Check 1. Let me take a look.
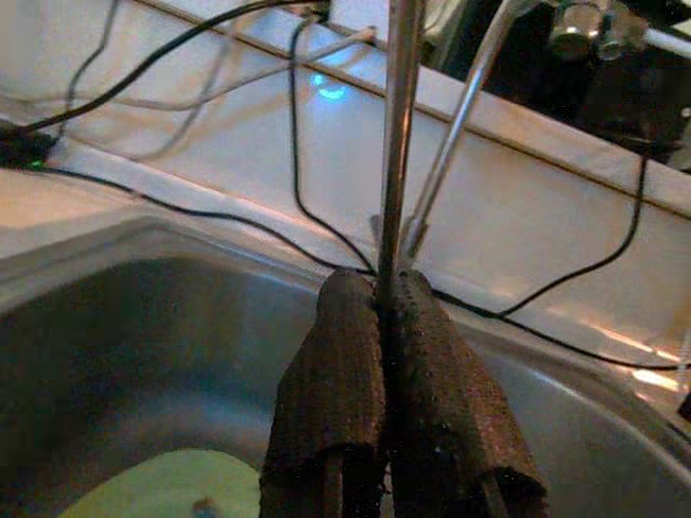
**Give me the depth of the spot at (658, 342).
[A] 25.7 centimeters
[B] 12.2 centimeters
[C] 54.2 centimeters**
[C] 54.2 centimeters

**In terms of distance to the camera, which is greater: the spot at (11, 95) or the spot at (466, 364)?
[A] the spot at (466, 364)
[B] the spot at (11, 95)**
[B] the spot at (11, 95)

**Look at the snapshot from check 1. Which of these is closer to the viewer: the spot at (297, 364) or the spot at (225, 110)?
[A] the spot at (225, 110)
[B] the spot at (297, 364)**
[B] the spot at (297, 364)

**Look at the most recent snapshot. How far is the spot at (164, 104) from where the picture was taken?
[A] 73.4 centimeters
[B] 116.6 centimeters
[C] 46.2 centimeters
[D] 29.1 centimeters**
[C] 46.2 centimeters

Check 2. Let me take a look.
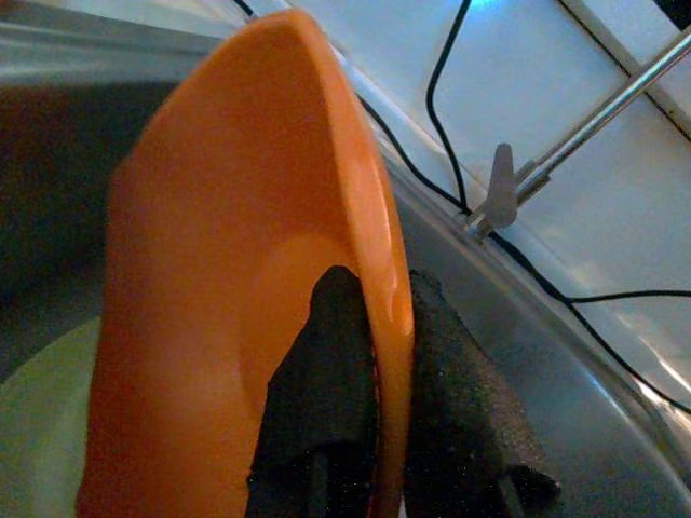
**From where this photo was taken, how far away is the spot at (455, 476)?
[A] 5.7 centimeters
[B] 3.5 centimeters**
[A] 5.7 centimeters

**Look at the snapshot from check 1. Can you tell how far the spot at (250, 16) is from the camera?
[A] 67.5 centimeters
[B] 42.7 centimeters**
[B] 42.7 centimeters

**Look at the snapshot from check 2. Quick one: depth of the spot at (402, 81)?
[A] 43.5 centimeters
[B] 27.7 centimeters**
[A] 43.5 centimeters

